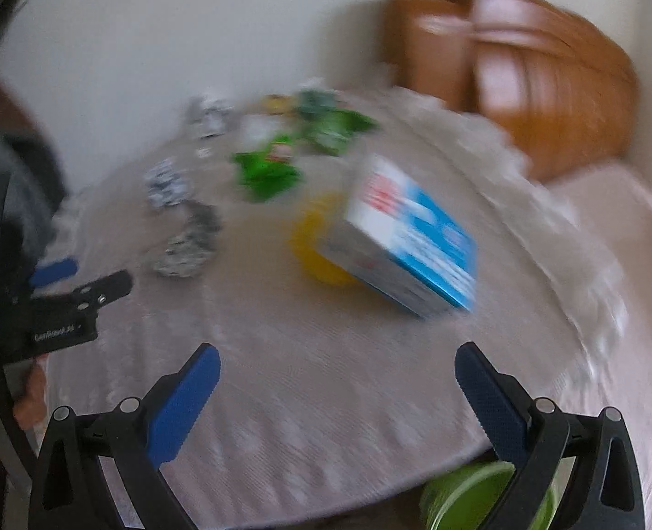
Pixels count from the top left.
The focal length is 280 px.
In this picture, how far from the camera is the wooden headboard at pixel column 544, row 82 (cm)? 41.6
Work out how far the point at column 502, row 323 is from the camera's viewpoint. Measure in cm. 18.9
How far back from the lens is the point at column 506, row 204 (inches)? 9.6
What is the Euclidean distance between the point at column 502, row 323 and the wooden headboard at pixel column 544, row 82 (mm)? 655
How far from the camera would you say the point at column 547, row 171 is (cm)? 63.2
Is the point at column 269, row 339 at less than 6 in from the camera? no
